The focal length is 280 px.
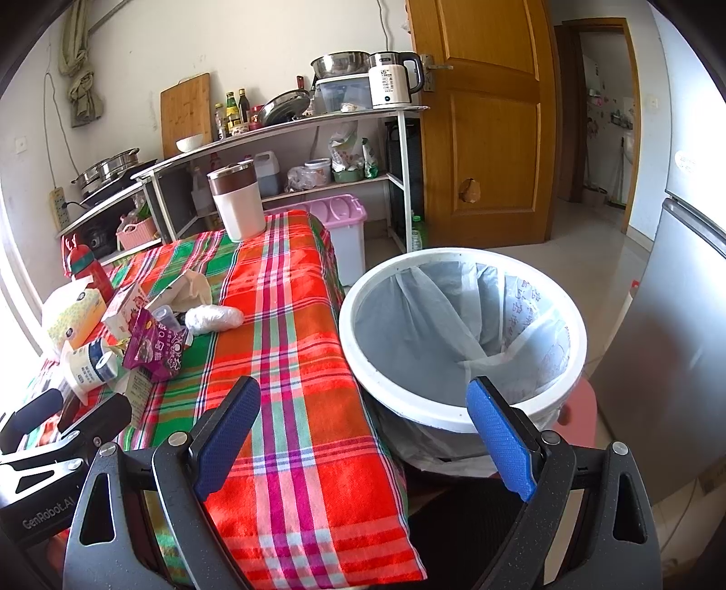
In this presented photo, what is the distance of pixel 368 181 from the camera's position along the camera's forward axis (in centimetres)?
121.9

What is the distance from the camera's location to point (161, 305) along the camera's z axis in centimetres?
26.0

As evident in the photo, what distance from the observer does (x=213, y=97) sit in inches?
38.03

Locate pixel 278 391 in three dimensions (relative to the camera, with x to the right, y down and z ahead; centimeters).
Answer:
(-6.3, 6.6, 20.1)

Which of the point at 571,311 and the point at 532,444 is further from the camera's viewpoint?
the point at 571,311

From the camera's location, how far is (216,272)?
375 mm

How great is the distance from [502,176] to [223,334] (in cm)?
136.6

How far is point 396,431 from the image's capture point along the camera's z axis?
0.222 metres

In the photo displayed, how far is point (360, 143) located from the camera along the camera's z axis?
115.4 cm

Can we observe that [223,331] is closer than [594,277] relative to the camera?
Yes

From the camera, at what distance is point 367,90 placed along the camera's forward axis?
932 millimetres

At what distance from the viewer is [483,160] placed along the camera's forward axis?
1080 mm

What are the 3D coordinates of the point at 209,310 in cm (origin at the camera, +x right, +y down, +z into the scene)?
(-15.1, 0.4, 25.1)

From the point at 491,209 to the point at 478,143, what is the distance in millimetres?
346

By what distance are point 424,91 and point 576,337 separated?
1.135 m

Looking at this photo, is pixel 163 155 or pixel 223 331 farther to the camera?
pixel 163 155

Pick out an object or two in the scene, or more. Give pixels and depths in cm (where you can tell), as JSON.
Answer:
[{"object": "wooden door", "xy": [481, 123], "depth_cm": 96.7}, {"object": "fridge", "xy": [681, 318]}, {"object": "white bin", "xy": [461, 336], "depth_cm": 37.1}]

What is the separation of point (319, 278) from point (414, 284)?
0.116 meters
